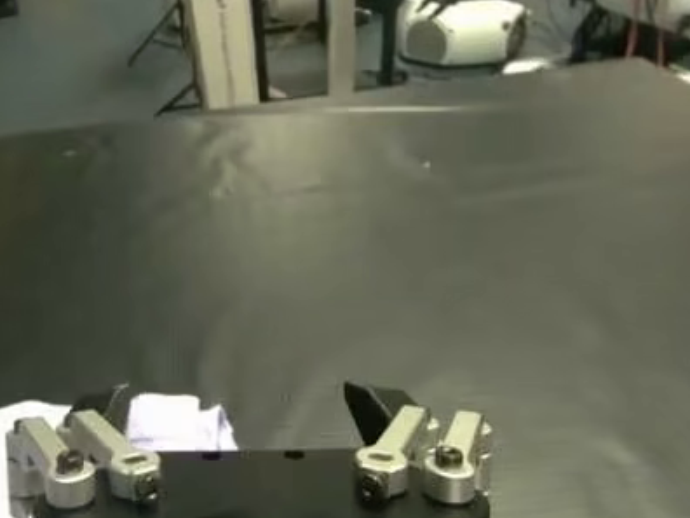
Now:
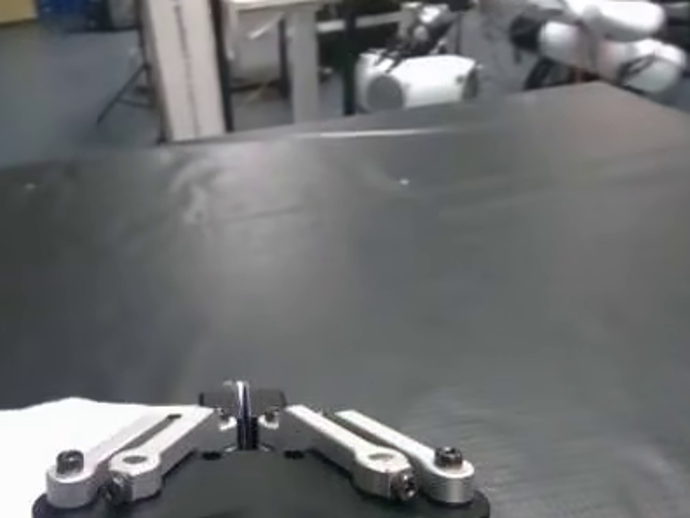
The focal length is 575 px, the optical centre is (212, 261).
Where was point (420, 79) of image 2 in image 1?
[465, 25]
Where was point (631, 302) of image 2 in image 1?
[630, 302]
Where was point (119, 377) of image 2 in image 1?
[149, 350]
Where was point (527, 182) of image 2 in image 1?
[548, 170]
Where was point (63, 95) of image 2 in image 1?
[95, 33]
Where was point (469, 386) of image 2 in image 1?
[465, 376]
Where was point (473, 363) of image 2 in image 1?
[471, 354]
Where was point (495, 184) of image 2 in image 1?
[517, 171]
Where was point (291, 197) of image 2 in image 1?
[316, 177]
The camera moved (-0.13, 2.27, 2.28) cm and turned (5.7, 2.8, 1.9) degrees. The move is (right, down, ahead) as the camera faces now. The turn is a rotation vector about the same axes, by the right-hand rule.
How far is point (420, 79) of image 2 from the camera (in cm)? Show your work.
Match in image 1: (465, 25)
Lens distortion: small
With the camera's turn undone = (465, 25) rotated by (-5.7, -2.8, -1.9) degrees = (417, 86)
Disparity in y = 86 - 79 = 7 px, too small to triangulate
Depth ~ 251.0 cm
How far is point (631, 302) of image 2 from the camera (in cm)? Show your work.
Match in image 1: (630, 302)
Lens distortion: small
With the camera's turn undone = (630, 302) rotated by (-5.7, -2.8, -1.9) degrees = (595, 345)
Disparity in y = 345 - 302 = 43 px
Pixels from centre = 345 - 261 = 84 px
Depth = (focal length * move down - pixels from centre * move ahead) / disparity = (575 * 2.27 - 84 * 2.28) / 43 = (1305.25 - 191.52) / 43 = 1113.73 / 43 = 25.9 cm
